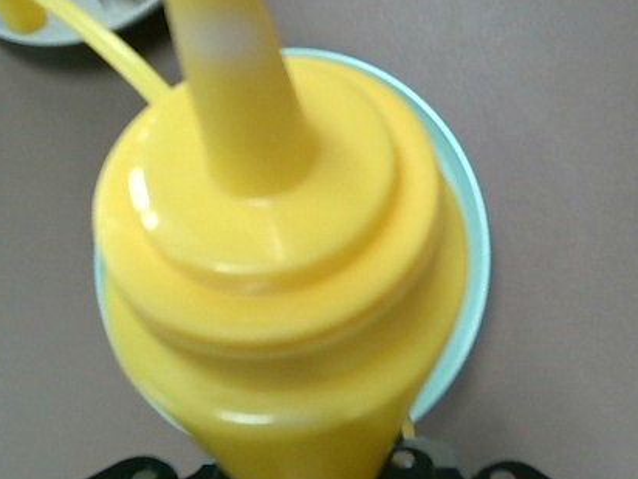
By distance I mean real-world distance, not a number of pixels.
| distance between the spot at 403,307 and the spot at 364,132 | 1.9 centimeters |
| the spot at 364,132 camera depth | 6.3 centimeters |
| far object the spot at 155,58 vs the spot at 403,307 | the spot at 155,58 |
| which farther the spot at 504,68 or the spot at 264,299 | the spot at 504,68 |
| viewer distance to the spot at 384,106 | 6.8 centimeters |
